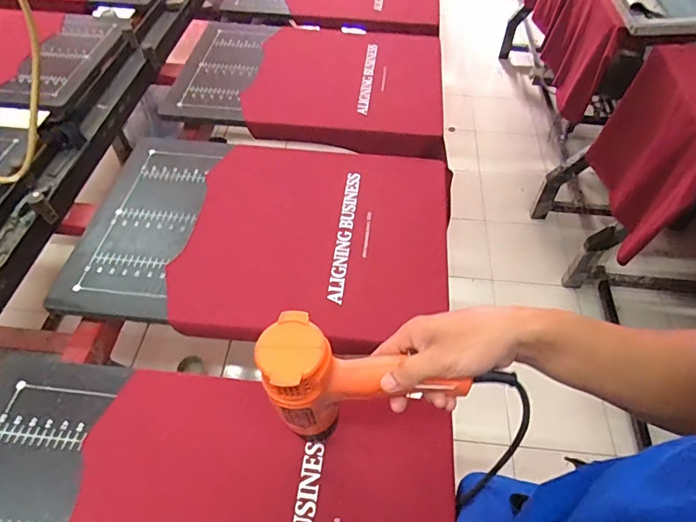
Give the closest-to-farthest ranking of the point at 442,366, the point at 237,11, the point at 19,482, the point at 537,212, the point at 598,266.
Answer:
the point at 442,366
the point at 19,482
the point at 237,11
the point at 598,266
the point at 537,212

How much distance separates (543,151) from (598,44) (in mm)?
922

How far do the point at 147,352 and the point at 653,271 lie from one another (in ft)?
6.28

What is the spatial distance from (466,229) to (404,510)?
5.100 feet

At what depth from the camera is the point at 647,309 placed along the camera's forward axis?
69.59 inches

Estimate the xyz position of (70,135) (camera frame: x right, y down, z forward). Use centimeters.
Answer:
(-53.2, -24.1, 90.2)

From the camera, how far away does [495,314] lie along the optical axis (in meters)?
0.39

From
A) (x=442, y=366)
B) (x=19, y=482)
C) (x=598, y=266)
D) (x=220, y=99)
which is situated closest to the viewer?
(x=442, y=366)

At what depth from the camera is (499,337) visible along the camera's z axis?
1.235 ft

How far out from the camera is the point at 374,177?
34.49 inches

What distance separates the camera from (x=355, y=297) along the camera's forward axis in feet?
2.37

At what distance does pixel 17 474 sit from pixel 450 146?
80.43 inches

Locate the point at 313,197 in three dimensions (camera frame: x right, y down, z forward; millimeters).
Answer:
(-63, -118, 869)

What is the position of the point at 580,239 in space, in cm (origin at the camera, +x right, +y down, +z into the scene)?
(103.3, -9.5, 209.2)

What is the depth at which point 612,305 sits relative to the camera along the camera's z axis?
173.5 cm

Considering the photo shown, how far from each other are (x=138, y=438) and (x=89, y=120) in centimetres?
74.7

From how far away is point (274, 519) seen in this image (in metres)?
0.53

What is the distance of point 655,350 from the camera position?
39.5cm

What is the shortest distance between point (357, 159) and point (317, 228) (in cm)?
18.4

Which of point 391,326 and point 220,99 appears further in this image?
point 220,99

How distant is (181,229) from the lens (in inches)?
31.55

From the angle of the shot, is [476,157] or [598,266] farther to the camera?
[476,157]

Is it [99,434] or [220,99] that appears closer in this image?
[99,434]
